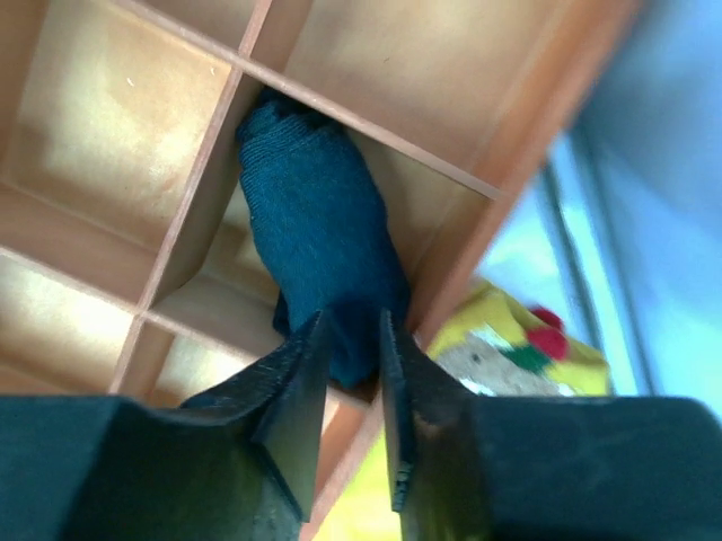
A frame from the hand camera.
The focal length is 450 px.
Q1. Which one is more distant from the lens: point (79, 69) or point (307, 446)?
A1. point (79, 69)

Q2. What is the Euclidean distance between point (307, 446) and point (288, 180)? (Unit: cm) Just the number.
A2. 7.9

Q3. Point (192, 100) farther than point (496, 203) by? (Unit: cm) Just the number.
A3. 3.4

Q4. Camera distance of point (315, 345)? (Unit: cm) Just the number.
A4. 12.5

